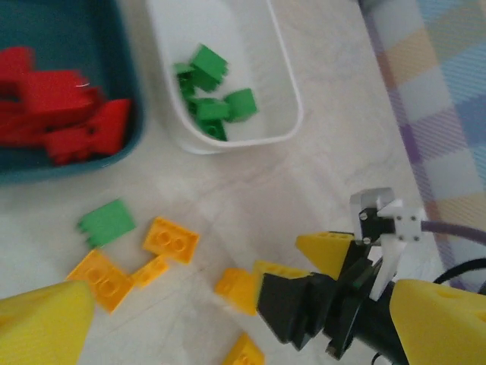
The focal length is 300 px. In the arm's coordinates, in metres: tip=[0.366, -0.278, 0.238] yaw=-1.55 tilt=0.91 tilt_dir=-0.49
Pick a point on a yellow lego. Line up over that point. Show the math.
Yellow lego: pixel (110, 284)
Spot straight below the gripper: (118, 285)
Offset right in the picture: about -0.006 m
Offset up in the picture: about 0.000 m
Picture right, in the arm's axes = (cos(yaw), sin(yaw)) = (cos(-1.55), sin(-1.55)) = (0.021, -1.000)
Picture up, in the arm's axes = (-sin(yaw), cos(yaw)) = (1.000, 0.021)
Move = offset right * picture right + offset up * picture up = -0.006 * (0.021, -1.000) + 0.000 * (1.000, 0.021) = (0.000, 0.006) m
Goal = tip + move = (0.366, -0.278) + (0.000, 0.006) = (0.366, -0.272) m
Distance to move = sqrt(0.000^2 + 0.006^2) = 0.006 m
Lined up before moving (within 0.02 m)? 0.006 < 0.02, so yes
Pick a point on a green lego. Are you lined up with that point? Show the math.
Green lego: pixel (107, 223)
Spot straight below the gripper: (118, 285)
Offset right in the picture: about -0.014 m
Offset up in the picture: about 0.052 m
Picture right, in the arm's axes = (cos(yaw), sin(yaw)) = (cos(-1.55), sin(-1.55)) = (0.021, -1.000)
Picture up, in the arm's axes = (-sin(yaw), cos(yaw)) = (1.000, 0.021)
Move = offset right * picture right + offset up * picture up = -0.014 * (0.021, -1.000) + 0.052 * (1.000, 0.021) = (0.052, 0.015) m
Goal = tip + move = (0.366, -0.278) + (0.052, 0.015) = (0.418, -0.263) m
Distance to move = sqrt(0.052^2 + 0.015^2) = 0.054 m
Lined up (within 0.02 m)? 0.054 >= 0.02, so no
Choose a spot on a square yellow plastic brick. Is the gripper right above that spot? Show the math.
Square yellow plastic brick: pixel (157, 266)
Spot straight below the gripper: (118, 285)
Offset right in the picture: about 0.032 m
Offset up in the picture: about 0.016 m
Picture right, in the arm's axes = (cos(yaw), sin(yaw)) = (cos(-1.55), sin(-1.55)) = (0.021, -1.000)
Picture up, in the arm's axes = (-sin(yaw), cos(yaw)) = (1.000, 0.021)
Move = offset right * picture right + offset up * picture up = 0.032 * (0.021, -1.000) + 0.016 * (1.000, 0.021) = (0.017, -0.032) m
Goal = tip + move = (0.366, -0.278) + (0.017, -0.032) = (0.383, -0.310) m
Distance to move = sqrt(0.017^2 + (-0.032)^2) = 0.036 m
Lined up (within 0.02 m)? 0.036 >= 0.02, so no
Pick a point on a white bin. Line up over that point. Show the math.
White bin: pixel (238, 28)
Spot straight below the gripper: (118, 285)
Offset right in the picture: about 0.120 m
Offset up in the picture: about 0.331 m
Picture right, in the arm's axes = (cos(yaw), sin(yaw)) = (cos(-1.55), sin(-1.55)) = (0.021, -1.000)
Picture up, in the arm's axes = (-sin(yaw), cos(yaw)) = (1.000, 0.021)
Move = offset right * picture right + offset up * picture up = 0.120 * (0.021, -1.000) + 0.331 * (1.000, 0.021) = (0.334, -0.113) m
Goal = tip + move = (0.366, -0.278) + (0.334, -0.113) = (0.700, -0.391) m
Distance to move = sqrt(0.334^2 + (-0.113)^2) = 0.353 m
Lined up before moving (within 0.02 m)? 0.353 >= 0.02, so no
